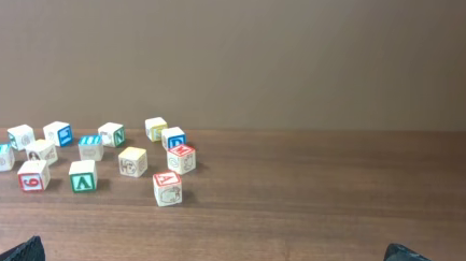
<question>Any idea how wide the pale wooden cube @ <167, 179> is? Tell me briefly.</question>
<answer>3.3 cm, roughly.</answer>
